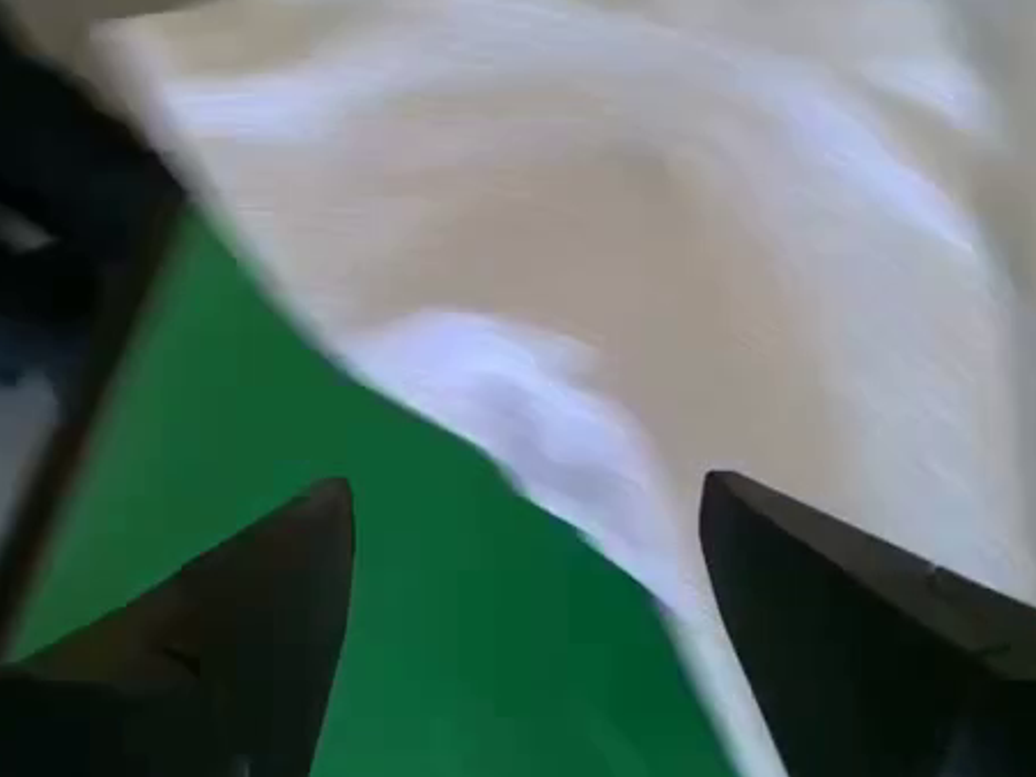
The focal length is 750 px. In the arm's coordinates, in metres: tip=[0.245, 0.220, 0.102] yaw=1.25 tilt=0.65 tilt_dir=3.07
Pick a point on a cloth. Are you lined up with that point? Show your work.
Cloth: pixel (694, 226)
Where the gripper would land if it went straight down: (562, 564)
Gap right in the picture ≈ 0.043 m
Gap up in the picture ≈ 0.100 m
Picture right, in the arm's axes = (cos(yaw), sin(yaw)) = (cos(1.25), sin(1.25)) = (0.315, 0.949)
Picture up, in the arm's axes = (-sin(yaw), cos(yaw)) = (-0.949, 0.315)
Move = gap right * picture right + gap up * picture up = 0.043 * (0.315, 0.949) + 0.100 * (-0.949, 0.315) = (-0.081, 0.072) m
New position = tip + move = (0.245, 0.220) + (-0.081, 0.072) = (0.164, 0.292) m
Length of the move = sqrt((-0.081)^2 + 0.072^2) = 0.108 m
Lined up (within 0.02 m)? 0.108 >= 0.02, so no
